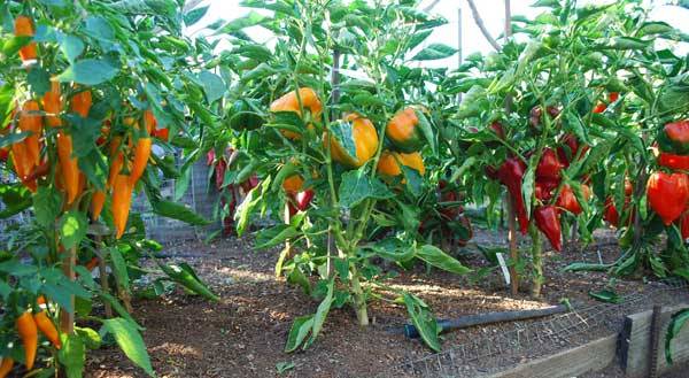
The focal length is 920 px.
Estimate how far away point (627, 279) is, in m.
2.636
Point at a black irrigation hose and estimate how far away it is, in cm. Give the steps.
Pixel: (487, 318)
Opposite edges: (397, 330), (570, 307)
Size in pixels = √((570 − 397)² + (330 − 307)²) = 175 px
True size ≈ 39.3 cm
Distance from the camera = focal length × true size / size in pixels = 920 × 39.3 / 175 = 206.6 cm
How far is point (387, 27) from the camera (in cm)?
187.5
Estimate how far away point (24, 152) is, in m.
1.519
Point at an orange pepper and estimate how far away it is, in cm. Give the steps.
Pixel: (32, 129)
Opposite edges: (29, 101), (35, 166)
Size in pixels = √((35 − 29)² + (166 − 101)²) = 65 px
True size ≈ 10.4 cm
Distance from the camera = focal length × true size / size in pixels = 920 × 10.4 / 65 = 147.2 cm
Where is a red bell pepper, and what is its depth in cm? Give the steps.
Pixel: (515, 187)
Opposite edges: (509, 157), (525, 233)
Size in pixels = √((525 − 509)² + (233 − 157)²) = 78 px
True size ≈ 18.0 cm
Distance from the camera = focal length × true size / size in pixels = 920 × 18.0 / 78 = 212.3 cm
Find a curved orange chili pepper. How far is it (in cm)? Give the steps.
Pixel: (122, 202)
Opposite edges: (118, 238), (123, 175)
Size in pixels = √((123 − 118)² + (238 − 175)²) = 63 px
True size ≈ 10.9 cm
Distance from the camera = focal length × true size / size in pixels = 920 × 10.9 / 63 = 159.2 cm
